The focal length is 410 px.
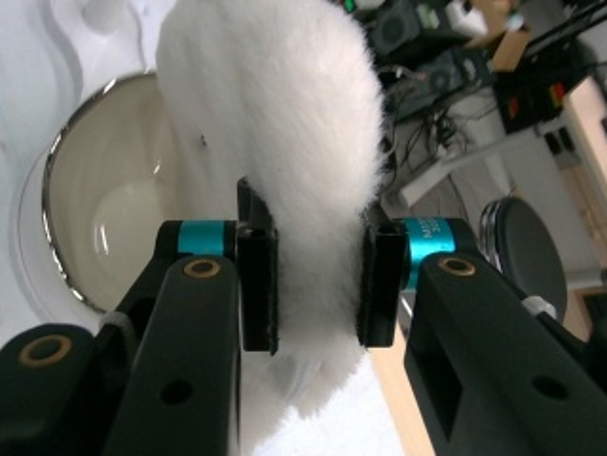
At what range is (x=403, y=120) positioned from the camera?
1746mm

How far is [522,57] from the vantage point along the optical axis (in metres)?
2.52

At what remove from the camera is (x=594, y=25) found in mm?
2457

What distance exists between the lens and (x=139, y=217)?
244 mm

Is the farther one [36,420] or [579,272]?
[579,272]

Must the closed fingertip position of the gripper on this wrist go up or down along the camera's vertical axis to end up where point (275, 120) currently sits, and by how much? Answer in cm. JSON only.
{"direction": "up", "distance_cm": 3.1}

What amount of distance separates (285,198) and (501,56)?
8.539 ft

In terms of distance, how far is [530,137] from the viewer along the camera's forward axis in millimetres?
1523

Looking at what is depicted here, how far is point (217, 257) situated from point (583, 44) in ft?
9.75

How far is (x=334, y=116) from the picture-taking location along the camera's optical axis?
94mm

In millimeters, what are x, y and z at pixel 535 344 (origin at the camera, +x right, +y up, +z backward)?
(32, -16, -60)

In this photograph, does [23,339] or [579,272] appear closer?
[23,339]

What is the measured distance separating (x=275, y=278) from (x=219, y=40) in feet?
0.20

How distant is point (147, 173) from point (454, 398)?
0.716 feet

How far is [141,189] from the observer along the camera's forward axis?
24.5 cm

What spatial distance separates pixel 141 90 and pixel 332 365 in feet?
0.49

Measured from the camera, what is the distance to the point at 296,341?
0.11 m

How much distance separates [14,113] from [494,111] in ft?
9.07

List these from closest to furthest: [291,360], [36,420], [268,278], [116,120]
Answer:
[36,420]
[268,278]
[291,360]
[116,120]

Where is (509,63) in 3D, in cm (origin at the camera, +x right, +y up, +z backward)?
(116.6, 93.5, -242.8)

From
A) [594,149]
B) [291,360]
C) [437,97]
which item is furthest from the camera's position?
[437,97]

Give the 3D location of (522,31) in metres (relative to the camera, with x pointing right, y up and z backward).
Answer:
(1.171, 1.056, -2.294)

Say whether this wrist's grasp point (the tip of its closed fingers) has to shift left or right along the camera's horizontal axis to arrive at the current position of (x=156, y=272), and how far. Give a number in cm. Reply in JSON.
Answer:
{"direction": "left", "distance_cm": 3.0}

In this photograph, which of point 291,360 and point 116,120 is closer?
point 291,360

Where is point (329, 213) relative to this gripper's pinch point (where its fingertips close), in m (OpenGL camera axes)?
(0.005, 0.010, 0.017)

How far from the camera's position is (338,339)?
0.10m

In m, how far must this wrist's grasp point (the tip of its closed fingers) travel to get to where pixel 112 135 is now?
0.14
